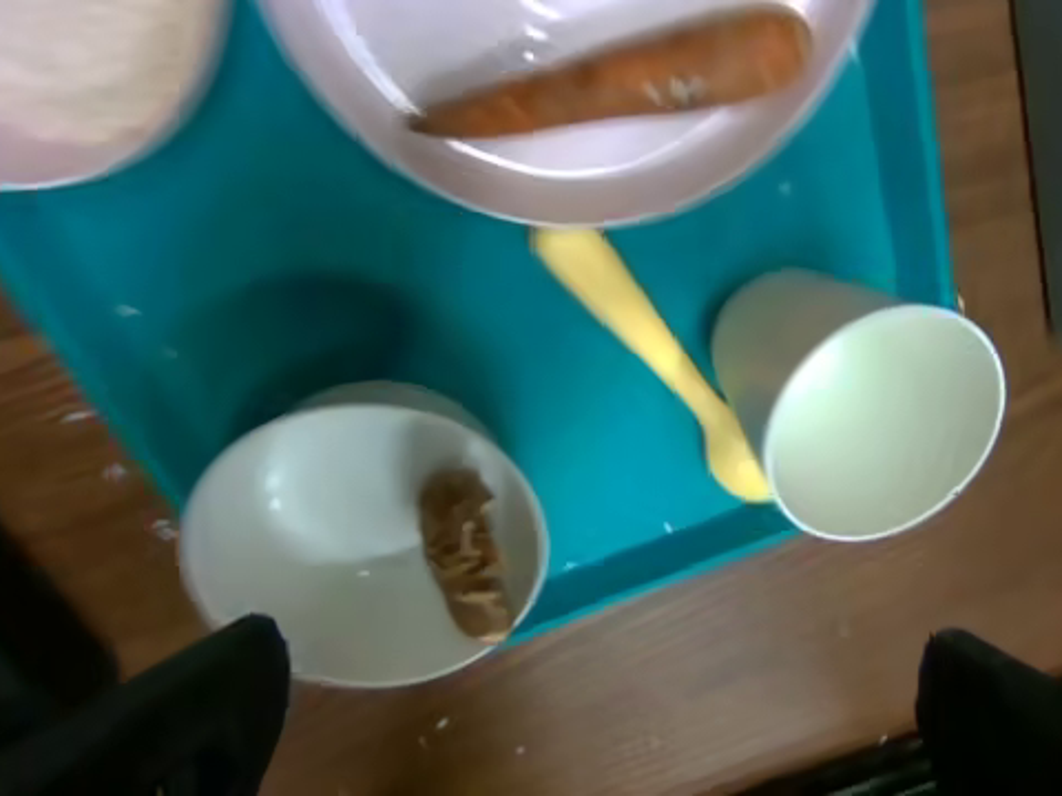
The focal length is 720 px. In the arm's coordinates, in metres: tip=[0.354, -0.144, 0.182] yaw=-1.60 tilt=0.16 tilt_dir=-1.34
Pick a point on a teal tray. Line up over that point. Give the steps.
Teal tray: pixel (253, 275)
Where the gripper would land: (525, 288)
Error right in the image ≈ -0.093 m
Error up in the image ≈ 0.007 m
Image right, in the arm's axes = (cos(yaw), sin(yaw)) = (cos(-1.60), sin(-1.60)) = (-0.029, -1.000)
Image up, in the arm's axes = (-sin(yaw), cos(yaw)) = (1.000, -0.029)
Move = error right × image right + error up × image up = -0.093 × (-0.029, -1.000) + 0.007 × (1.000, -0.029) = (0.010, 0.093) m
Goal = tip + move = (0.354, -0.144) + (0.010, 0.093) = (0.364, -0.051) m
Length of the move = √(0.010² + 0.093²) = 0.094 m
Lined up before moving (within 0.02 m)? 0.094 ≥ 0.02, so no
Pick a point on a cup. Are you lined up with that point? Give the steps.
Cup: pixel (861, 379)
Where the gripper would land: (525, 288)
Error right in the image ≈ 0.102 m
Error up in the image ≈ -0.015 m
Image right, in the arm's axes = (cos(yaw), sin(yaw)) = (cos(-1.60), sin(-1.60)) = (-0.029, -1.000)
Image up, in the arm's axes = (-sin(yaw), cos(yaw)) = (1.000, -0.029)
Move = error right × image right + error up × image up = 0.102 × (-0.029, -1.000) + (-0.015) × (1.000, -0.029) = (-0.018, -0.102) m
Goal = tip + move = (0.354, -0.144) + (-0.018, -0.102) = (0.336, -0.246) m
Length of the move = √((-0.018)² + (-0.102)²) = 0.104 m
Lined up (within 0.02 m)? 0.104 ≥ 0.02, so no
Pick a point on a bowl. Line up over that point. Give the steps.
Bowl: pixel (302, 540)
Where the gripper would land: (525, 288)
Error right in the image ≈ -0.089 m
Error up in the image ≈ -0.093 m
Image right, in the arm's axes = (cos(yaw), sin(yaw)) = (cos(-1.60), sin(-1.60)) = (-0.029, -1.000)
Image up, in the arm's axes = (-sin(yaw), cos(yaw)) = (1.000, -0.029)
Move = error right × image right + error up × image up = -0.089 × (-0.029, -1.000) + (-0.093) × (1.000, -0.029) = (-0.090, 0.092) m
Goal = tip + move = (0.354, -0.144) + (-0.090, 0.092) = (0.264, -0.052) m
Length of the move = √((-0.090)² + 0.092²) = 0.129 m
Lined up before moving (within 0.02 m)? 0.129 ≥ 0.02, so no
